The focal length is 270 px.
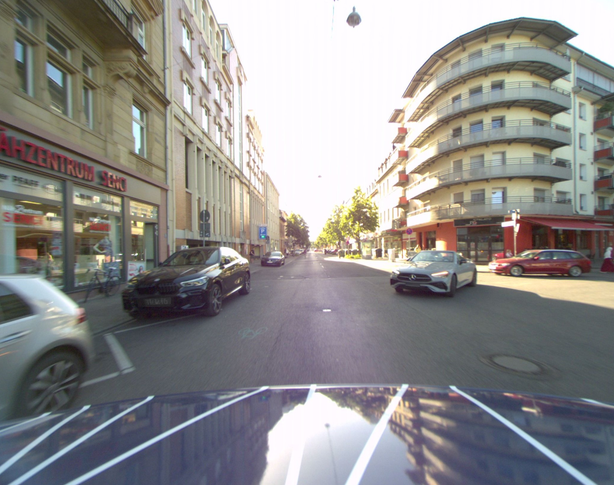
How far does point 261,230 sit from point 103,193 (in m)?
25.7

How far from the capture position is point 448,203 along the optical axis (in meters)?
23.5

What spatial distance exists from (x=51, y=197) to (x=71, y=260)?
1.80 meters

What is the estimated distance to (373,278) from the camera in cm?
1244

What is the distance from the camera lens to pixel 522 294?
834 cm

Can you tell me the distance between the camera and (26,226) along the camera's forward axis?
6882 millimetres

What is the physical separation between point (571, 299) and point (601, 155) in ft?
91.6

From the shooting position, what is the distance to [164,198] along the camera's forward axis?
13.1 m

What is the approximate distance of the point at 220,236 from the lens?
20.4 metres

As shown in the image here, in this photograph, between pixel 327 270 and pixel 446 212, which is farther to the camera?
pixel 446 212

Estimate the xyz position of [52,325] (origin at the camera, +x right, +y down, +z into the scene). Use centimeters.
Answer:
(-259, 84, 280)

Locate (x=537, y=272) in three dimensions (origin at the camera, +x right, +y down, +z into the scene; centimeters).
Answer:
(1170, 151, 1341)

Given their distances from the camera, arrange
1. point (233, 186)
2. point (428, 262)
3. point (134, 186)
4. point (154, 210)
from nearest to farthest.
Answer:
point (428, 262), point (134, 186), point (154, 210), point (233, 186)

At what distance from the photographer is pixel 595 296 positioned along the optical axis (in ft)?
26.6

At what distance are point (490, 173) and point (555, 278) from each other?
10713 millimetres

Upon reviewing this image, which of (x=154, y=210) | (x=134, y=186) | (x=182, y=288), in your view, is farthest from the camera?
(x=154, y=210)

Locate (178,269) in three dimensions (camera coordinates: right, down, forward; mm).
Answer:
(-3902, 824, 8286)

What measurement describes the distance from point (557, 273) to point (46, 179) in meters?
20.6

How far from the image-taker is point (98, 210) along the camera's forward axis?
9.22 m

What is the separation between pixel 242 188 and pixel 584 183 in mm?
32425

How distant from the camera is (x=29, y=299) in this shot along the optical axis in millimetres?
2709

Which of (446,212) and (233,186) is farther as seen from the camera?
(233,186)

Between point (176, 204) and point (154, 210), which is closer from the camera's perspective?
point (154, 210)
